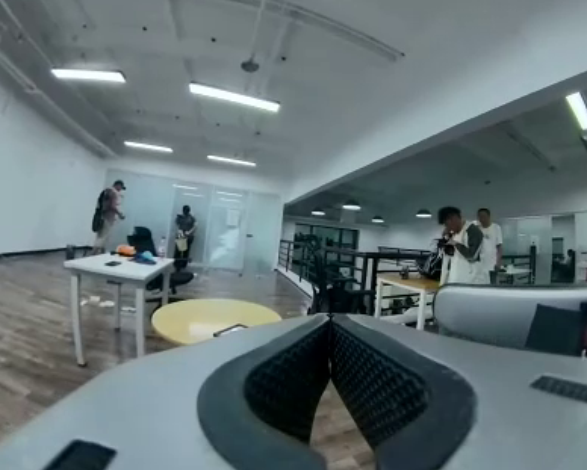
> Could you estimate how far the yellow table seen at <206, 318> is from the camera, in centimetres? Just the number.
107.9
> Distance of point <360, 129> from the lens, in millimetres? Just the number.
2989
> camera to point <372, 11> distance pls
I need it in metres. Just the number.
1.604
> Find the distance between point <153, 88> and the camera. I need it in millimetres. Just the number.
3846
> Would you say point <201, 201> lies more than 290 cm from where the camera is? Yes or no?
yes
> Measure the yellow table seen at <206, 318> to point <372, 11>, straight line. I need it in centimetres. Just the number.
299.7
